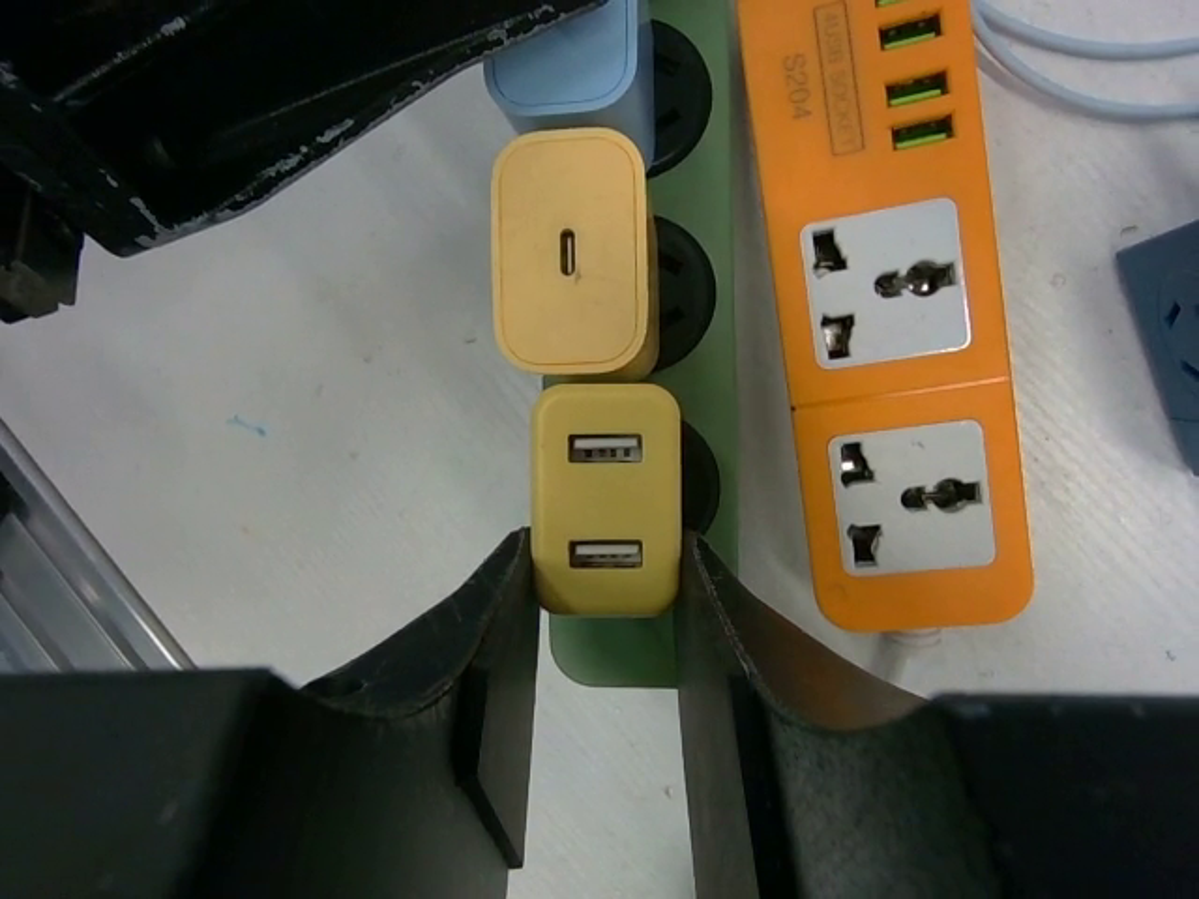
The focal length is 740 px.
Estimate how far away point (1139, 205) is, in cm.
17.7
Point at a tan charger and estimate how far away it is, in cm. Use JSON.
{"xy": [572, 253], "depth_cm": 12.9}
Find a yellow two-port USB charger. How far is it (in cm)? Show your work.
Location: (604, 495)
Edge pixels: (606, 384), (606, 617)
Size in the image = 617 − 384 = 233 px
Real size ≈ 4.1 cm
Depth = focal length × real size ÷ size in the image = 740 × 4.1 ÷ 233 = 13.0 cm
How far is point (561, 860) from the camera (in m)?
0.069
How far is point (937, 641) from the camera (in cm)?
20.0
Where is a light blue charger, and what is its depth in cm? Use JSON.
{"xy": [572, 64], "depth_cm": 12.9}
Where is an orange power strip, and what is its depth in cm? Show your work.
Location: (900, 319)
Edge pixels: (780, 322), (1001, 295)
Size in the image = √((1001 − 780)² + (322 − 295)²) = 223 px
Real size ≈ 4.8 cm
Depth = focal length × real size ÷ size in the image = 740 × 4.8 ÷ 223 = 15.9 cm
